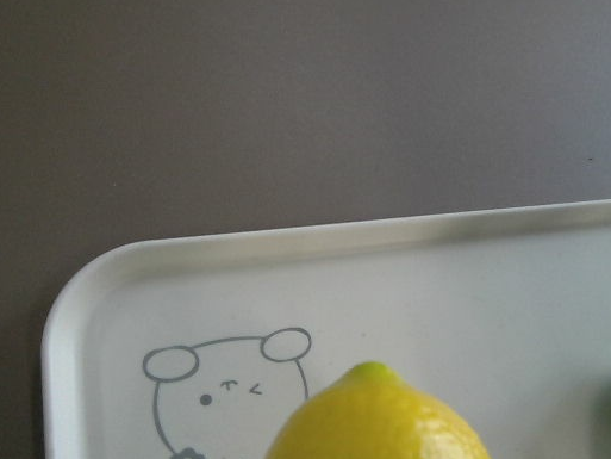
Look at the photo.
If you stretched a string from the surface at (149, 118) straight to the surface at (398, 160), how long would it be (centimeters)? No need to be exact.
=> about 11 centimeters
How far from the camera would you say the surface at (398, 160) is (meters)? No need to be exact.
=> about 0.25 meters
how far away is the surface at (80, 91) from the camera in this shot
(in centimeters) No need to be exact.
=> about 23 centimeters
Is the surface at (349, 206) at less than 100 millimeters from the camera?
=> no
